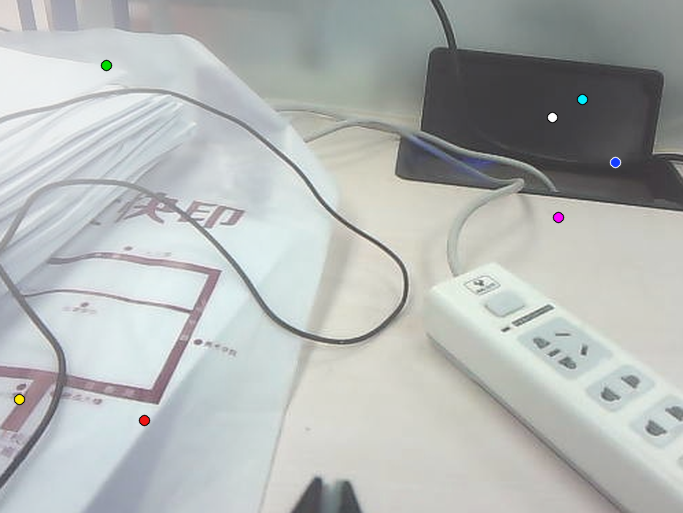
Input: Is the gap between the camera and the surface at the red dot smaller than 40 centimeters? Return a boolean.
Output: True
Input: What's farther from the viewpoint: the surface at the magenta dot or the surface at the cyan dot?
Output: The surface at the cyan dot
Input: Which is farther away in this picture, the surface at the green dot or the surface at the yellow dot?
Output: The surface at the green dot
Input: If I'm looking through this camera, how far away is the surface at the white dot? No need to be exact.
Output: 58 centimeters
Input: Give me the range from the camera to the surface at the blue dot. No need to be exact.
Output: 58 centimeters
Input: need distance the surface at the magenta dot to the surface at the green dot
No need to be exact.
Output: 37 centimeters
